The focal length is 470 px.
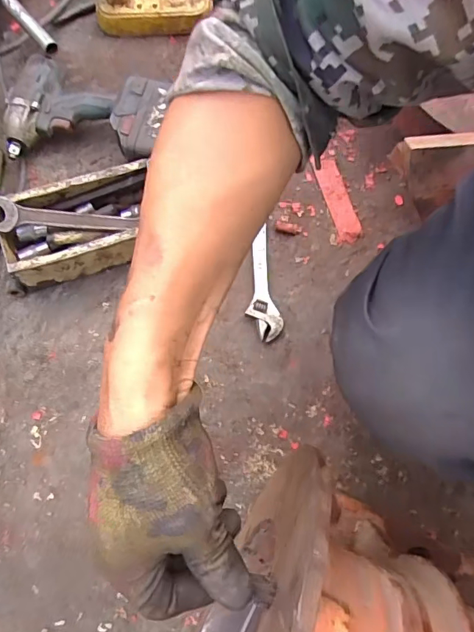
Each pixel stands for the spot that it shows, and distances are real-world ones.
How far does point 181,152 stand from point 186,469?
17.5 centimetres

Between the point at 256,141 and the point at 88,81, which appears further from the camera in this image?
the point at 88,81

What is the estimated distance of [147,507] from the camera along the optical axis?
0.767 feet

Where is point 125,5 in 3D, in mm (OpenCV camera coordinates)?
(-172, -478, 717)

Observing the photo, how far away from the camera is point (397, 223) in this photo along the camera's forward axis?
2.212 ft

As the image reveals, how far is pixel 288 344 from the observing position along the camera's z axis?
0.63 meters

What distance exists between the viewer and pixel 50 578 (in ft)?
1.76

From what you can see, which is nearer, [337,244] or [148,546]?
[148,546]

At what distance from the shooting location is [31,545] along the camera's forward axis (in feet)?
1.78

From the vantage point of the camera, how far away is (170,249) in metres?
0.26

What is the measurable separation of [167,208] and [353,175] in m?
0.50

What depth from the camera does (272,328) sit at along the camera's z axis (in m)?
0.62

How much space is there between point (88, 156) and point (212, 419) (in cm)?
41.8

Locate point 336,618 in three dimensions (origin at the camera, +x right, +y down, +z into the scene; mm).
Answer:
(56, 171, 270)

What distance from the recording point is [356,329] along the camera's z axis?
311 mm

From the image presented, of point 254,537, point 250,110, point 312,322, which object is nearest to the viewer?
point 250,110

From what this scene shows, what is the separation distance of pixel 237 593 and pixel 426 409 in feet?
0.49

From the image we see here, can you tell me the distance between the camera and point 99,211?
2.040ft

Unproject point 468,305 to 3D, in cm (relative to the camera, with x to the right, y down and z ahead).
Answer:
(13.3, -0.6, 27.9)

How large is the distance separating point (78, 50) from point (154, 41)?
0.12 meters

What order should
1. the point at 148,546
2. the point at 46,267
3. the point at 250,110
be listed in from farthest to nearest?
the point at 46,267 → the point at 250,110 → the point at 148,546

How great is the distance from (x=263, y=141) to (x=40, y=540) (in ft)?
1.70

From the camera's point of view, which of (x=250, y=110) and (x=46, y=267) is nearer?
(x=250, y=110)
